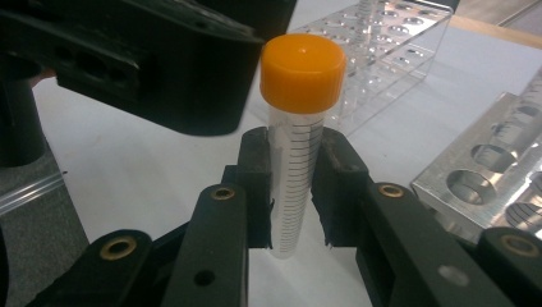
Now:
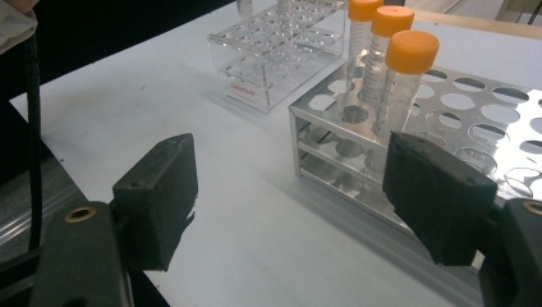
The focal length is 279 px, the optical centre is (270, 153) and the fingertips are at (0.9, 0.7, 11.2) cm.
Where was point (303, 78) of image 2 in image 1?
[381, 105]
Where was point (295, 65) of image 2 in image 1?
[376, 91]
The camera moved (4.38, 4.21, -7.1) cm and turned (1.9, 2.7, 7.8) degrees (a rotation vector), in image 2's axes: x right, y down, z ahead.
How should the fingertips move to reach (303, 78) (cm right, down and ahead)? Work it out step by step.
Same point in image 1: (381, 105)
Lens distortion: small
With the camera's turn undone = (381, 105) rotated by (-1.9, -2.7, -7.8) degrees = (359, 102)
Shift in x = 359 - 303 = 56 px
Pixels from centre = 359 - 270 = 89 px
Depth = (focal length * move right - pixels from centre * move ahead) / shift = (279 * 4.38 - 89 * (-7.1)) / 56 = (1222.02 - (-631.9)) / 56 = 1853.92 / 56 = 33.1 cm
Right of the camera = (x - centre x) * depth / focal length = (303 - 270) * 33.1 / 279 = 3.9 cm
Down from the camera = (y - centre y) * depth / focal length = (78 - 153) * 33.1 / 279 = -8.9 cm
From the fingertips = (right, down, depth) - fingertips = (3.9, -8.9, 33.1) - (0.9, 0.7, 11.2) = (3.0, -9.6, 21.9) cm
Would closing now pinch that exact spot? no
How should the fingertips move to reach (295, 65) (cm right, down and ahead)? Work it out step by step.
Same point in image 1: (376, 91)
Lens distortion: small
With the camera's turn undone = (376, 91) rotated by (-1.9, -2.7, -7.8) degrees = (352, 89)
Shift in x = 352 - 295 = 57 px
Pixels from centre = 352 - 270 = 82 px
Depth = (focal length * move right - pixels from centre * move ahead) / shift = (279 * 4.38 - 82 * (-7.1)) / 57 = (1222.02 - (-582.2)) / 57 = 1804.22 / 57 = 31.7 cm
Right of the camera = (x - centre x) * depth / focal length = (295 - 270) * 31.7 / 279 = 2.8 cm
Down from the camera = (y - centre y) * depth / focal length = (65 - 153) * 31.7 / 279 = -10.0 cm
From the fingertips = (right, down, depth) - fingertips = (2.8, -10.0, 31.7) - (0.9, 0.7, 11.2) = (1.9, -10.7, 20.5) cm
Would closing now pinch that exact spot? no
